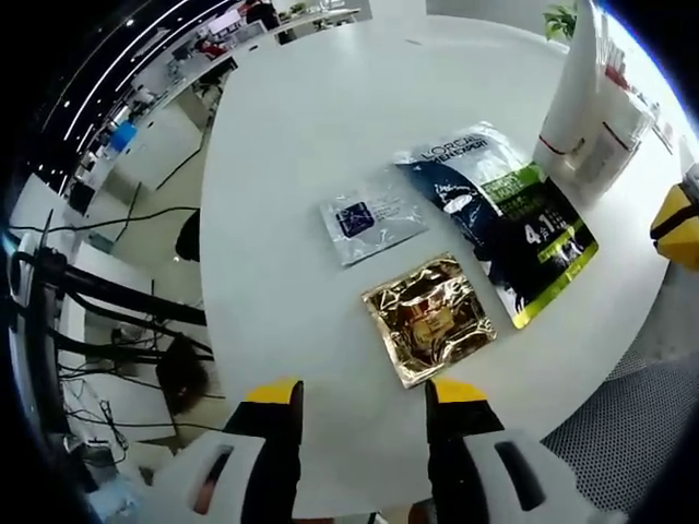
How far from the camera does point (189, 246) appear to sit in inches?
35.92

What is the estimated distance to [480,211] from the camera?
0.462 ft

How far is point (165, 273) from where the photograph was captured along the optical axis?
1.257 meters

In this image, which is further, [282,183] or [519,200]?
[282,183]

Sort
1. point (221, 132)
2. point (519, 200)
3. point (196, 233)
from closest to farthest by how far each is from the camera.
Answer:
point (519, 200), point (221, 132), point (196, 233)

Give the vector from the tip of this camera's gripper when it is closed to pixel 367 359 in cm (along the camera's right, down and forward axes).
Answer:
(0.7, -0.1, 0.7)

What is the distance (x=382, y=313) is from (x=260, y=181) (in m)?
0.173

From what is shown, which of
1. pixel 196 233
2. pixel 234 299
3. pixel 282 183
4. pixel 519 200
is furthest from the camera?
pixel 196 233

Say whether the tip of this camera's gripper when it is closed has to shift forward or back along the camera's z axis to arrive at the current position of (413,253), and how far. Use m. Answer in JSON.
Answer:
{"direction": "forward", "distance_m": 0.022}

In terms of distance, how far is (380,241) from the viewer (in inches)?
6.00

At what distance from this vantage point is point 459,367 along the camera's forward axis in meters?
0.119

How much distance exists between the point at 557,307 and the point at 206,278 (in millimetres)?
282

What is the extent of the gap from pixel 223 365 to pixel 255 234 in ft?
0.366

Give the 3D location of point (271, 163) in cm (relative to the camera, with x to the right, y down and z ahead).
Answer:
(-9.2, -11.7, 20.6)

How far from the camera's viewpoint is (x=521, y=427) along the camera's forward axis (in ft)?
0.315

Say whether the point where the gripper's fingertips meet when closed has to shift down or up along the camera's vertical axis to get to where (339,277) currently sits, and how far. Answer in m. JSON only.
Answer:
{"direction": "up", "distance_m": 0.049}

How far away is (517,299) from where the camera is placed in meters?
0.120

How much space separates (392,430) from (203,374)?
48.65 inches

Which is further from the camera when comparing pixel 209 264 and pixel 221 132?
pixel 221 132

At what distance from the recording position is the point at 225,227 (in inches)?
7.52

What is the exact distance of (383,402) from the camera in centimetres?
12.2

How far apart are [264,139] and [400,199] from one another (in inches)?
7.65

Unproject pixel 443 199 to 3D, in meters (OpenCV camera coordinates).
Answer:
(0.059, -0.054, 0.149)

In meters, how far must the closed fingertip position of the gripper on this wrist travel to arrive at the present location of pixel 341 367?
0.014

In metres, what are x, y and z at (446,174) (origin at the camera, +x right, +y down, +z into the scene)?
(0.065, -0.077, 0.154)

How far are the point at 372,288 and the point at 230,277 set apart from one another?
119 mm

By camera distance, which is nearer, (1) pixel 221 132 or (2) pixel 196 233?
(1) pixel 221 132
